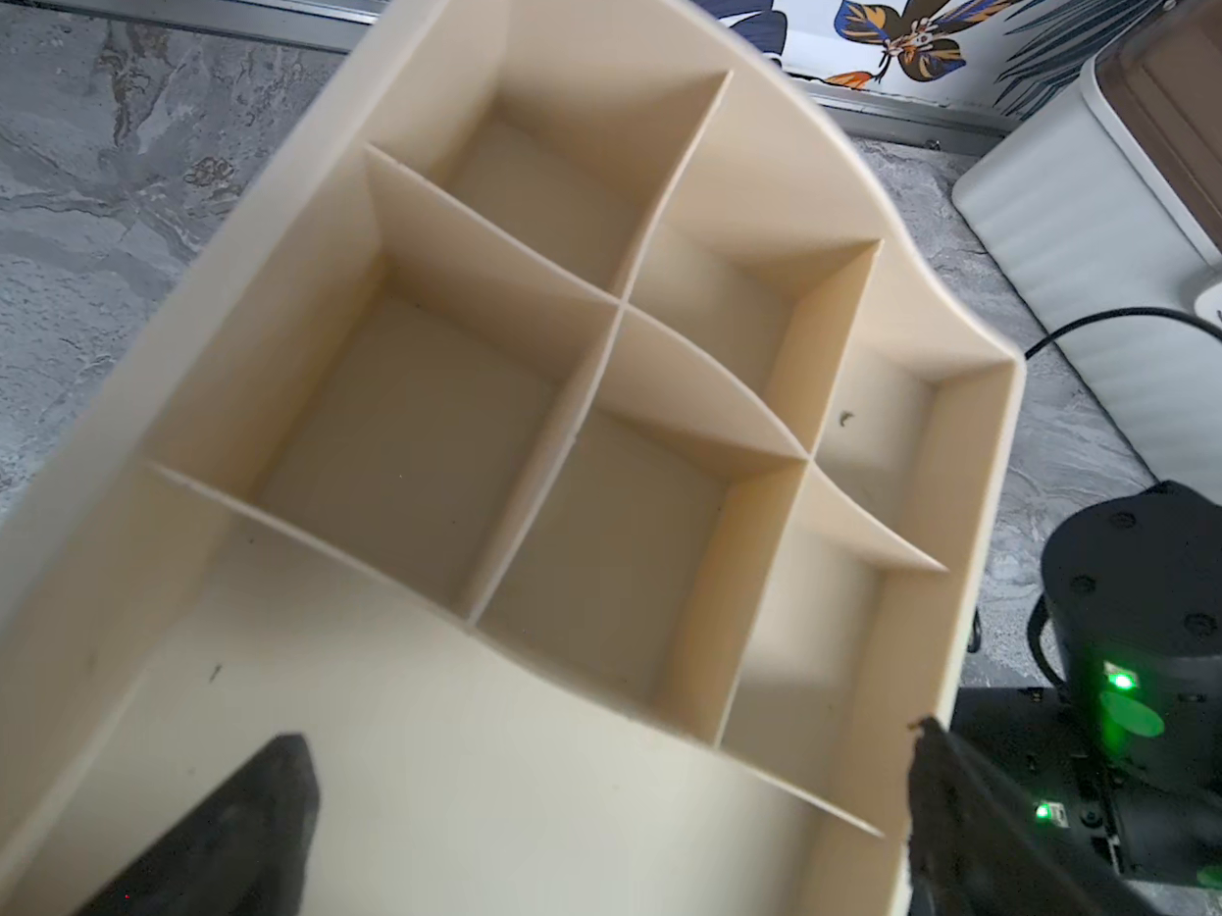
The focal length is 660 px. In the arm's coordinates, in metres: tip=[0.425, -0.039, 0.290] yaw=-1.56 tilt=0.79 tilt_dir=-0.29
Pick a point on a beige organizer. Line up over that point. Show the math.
Beige organizer: at (505, 811)
Going straight down, the gripper lands at: (553, 719)
Gap right in the image ≈ -0.009 m
Gap up in the image ≈ -0.017 m
Image right, in the arm's axes = (cos(yaw), sin(yaw)) = (cos(-1.56), sin(-1.56)) = (0.011, -1.000)
Image up, in the arm's axes = (-sin(yaw), cos(yaw)) = (1.000, 0.011)
Move = gap right * image right + gap up * image up = -0.009 * (0.011, -1.000) + (-0.017) * (1.000, 0.011) = (-0.017, 0.009) m
New position = tip + move = (0.425, -0.039) + (-0.017, 0.009) = (0.408, -0.030) m
Distance to move = sqrt((-0.017)^2 + 0.009^2) = 0.019 m
Lined up to begin with (within 0.02 m)? 0.019 < 0.02, so yes
